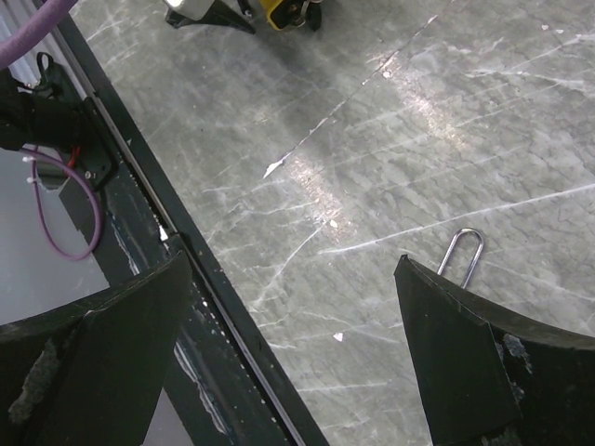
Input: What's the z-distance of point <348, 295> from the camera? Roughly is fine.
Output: 0.34 meters.
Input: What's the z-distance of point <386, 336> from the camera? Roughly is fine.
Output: 0.33 meters.
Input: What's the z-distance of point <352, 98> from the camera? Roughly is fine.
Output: 0.34 meters.
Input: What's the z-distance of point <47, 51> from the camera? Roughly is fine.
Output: 0.52 meters.
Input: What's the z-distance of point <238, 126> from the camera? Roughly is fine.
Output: 0.39 meters.
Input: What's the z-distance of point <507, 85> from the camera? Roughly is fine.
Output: 0.28 meters.
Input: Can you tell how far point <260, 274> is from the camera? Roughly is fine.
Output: 0.38 meters.
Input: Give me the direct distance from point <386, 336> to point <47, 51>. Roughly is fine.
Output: 0.60 meters.
